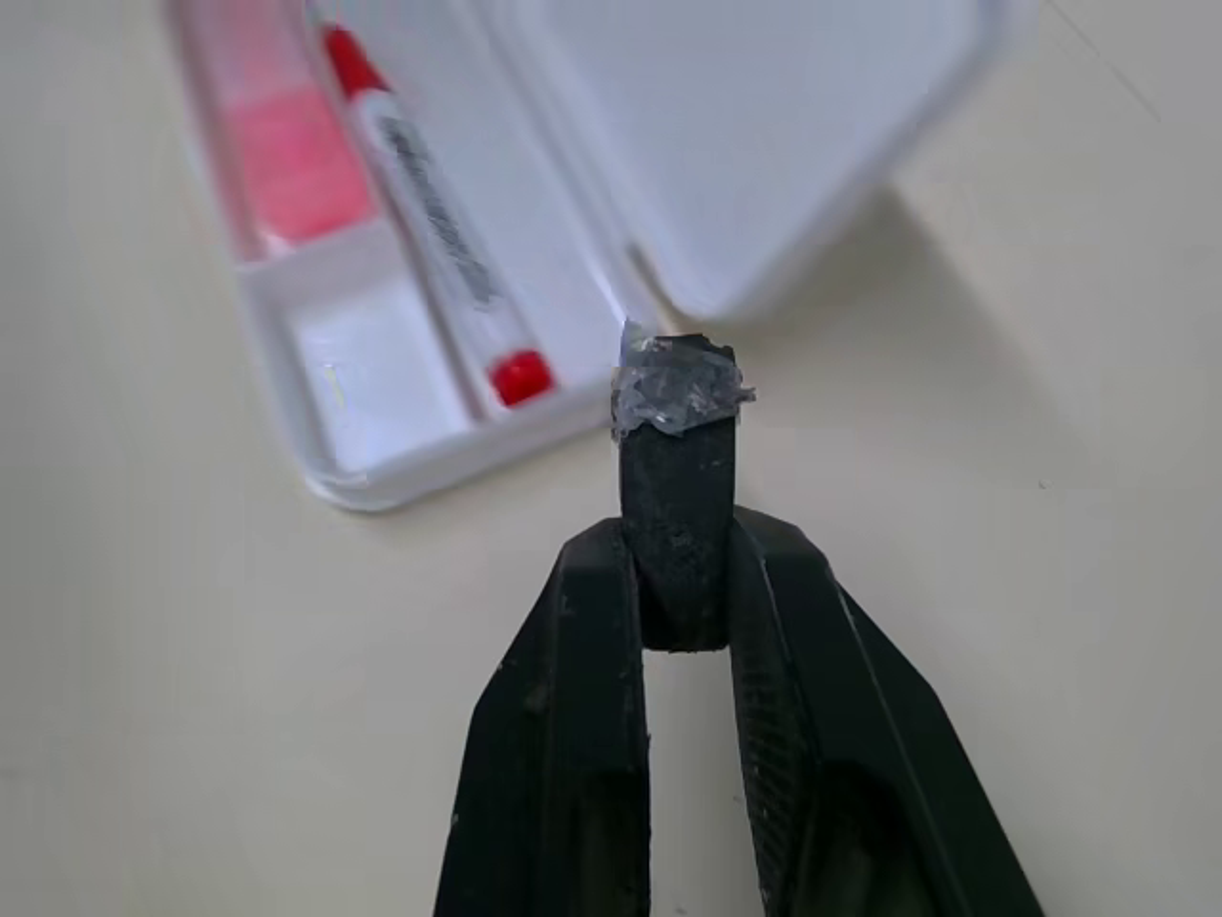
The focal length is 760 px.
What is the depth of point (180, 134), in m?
0.20
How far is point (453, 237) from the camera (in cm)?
17.7
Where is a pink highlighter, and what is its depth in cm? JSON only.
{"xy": [302, 180], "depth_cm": 18.3}
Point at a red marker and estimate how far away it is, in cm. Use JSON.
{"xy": [468, 287], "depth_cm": 17.3}
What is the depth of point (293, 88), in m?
0.19
